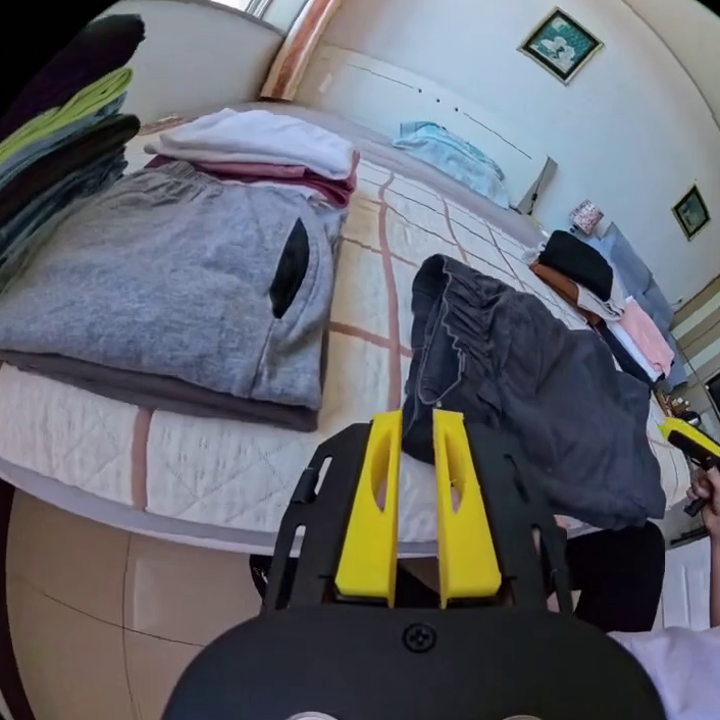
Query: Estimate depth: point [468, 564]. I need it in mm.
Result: 54 mm
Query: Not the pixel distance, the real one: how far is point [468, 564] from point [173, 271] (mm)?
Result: 231 mm
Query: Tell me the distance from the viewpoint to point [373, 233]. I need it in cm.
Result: 47.6 cm
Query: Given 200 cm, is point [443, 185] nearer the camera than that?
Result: yes
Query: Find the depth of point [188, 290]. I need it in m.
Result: 0.170 m
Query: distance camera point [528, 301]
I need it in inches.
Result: 13.0 in
